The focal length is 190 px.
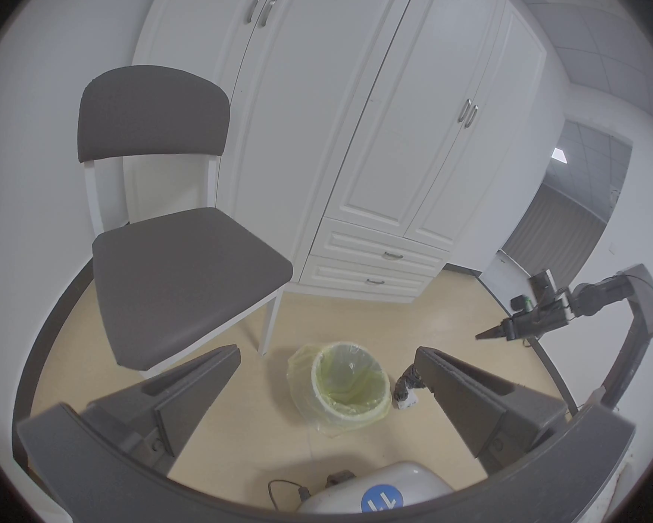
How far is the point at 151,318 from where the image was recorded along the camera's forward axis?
22.5cm

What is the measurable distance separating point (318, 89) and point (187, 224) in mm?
539

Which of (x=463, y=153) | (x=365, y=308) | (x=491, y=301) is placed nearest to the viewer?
(x=463, y=153)

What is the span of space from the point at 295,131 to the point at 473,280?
103.18 inches

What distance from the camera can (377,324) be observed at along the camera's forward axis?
1007mm

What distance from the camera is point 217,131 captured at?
0.420m

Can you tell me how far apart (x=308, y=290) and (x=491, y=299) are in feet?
7.418

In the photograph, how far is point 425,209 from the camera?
0.793 m

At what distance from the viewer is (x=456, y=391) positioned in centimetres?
5.5

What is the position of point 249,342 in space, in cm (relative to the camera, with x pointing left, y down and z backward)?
(30.0, 31.4, -69.2)

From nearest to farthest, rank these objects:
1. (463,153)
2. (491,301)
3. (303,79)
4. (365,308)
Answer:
(303,79)
(463,153)
(365,308)
(491,301)

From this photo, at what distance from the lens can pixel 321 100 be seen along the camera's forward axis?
1.569ft

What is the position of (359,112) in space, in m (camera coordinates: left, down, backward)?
(-0.106, -0.474, -0.516)

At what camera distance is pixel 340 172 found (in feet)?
2.096

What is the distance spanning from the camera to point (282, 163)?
58.6cm

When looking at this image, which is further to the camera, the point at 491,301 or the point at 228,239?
the point at 491,301

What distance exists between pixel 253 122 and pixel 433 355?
2.224ft

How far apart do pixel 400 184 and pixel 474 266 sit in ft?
6.931

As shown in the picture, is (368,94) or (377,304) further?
(377,304)

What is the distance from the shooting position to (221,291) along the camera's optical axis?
32.0cm

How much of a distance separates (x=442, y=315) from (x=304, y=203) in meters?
1.261

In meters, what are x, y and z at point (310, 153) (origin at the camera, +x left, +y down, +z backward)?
(0.053, -0.353, -0.582)

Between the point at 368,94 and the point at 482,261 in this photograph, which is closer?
the point at 368,94
